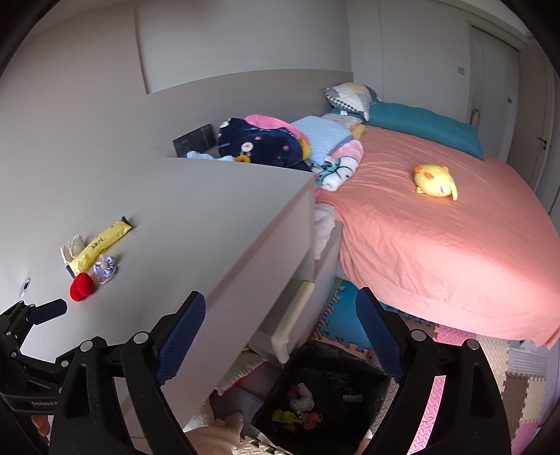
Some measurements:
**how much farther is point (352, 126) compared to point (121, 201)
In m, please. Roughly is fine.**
approx. 0.85 metres

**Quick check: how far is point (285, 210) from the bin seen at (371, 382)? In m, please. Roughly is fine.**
approx. 0.67 metres

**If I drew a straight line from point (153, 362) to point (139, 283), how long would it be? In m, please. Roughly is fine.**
approx. 0.21 metres

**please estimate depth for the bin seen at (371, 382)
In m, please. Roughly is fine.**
approx. 0.56 metres

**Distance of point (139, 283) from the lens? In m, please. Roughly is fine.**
approx. 0.22 metres

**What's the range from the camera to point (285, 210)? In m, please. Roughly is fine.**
approx. 0.31 metres

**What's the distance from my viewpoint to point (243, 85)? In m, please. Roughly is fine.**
approx. 0.75 metres

